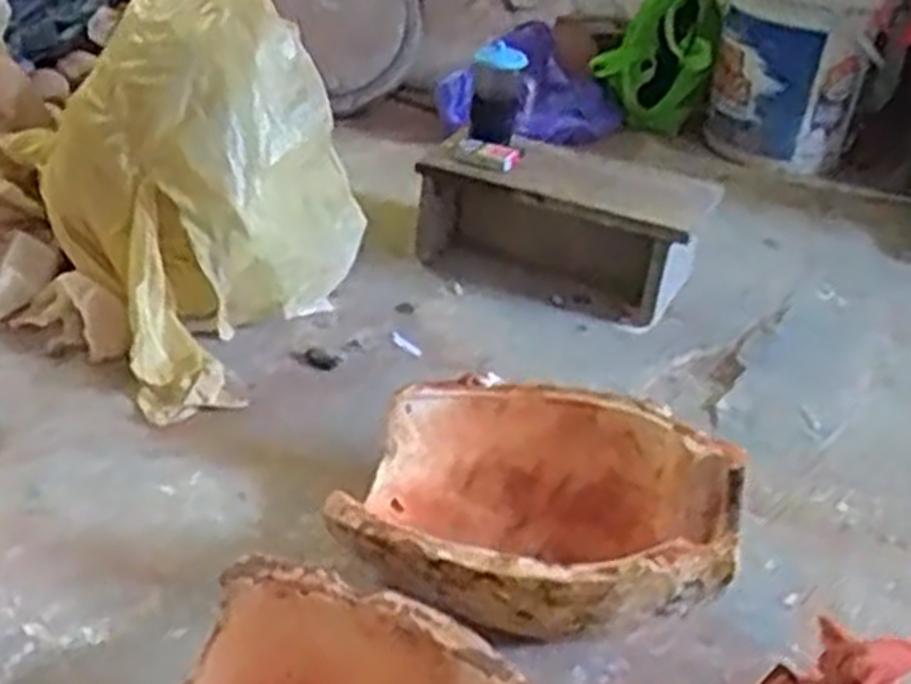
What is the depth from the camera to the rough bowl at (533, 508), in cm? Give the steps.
Opposite edges: (324, 503), (738, 555)
Physical size across the line of sight ~ 37.8 cm
Size in pixels = sqrt((738 - 324)**2 + (555 - 503)**2) = 417 px
Focal length ~ 1100 px
Depth = focal length * physical size / size in pixels = 1100 * 37.8 / 417 = 99.7 cm
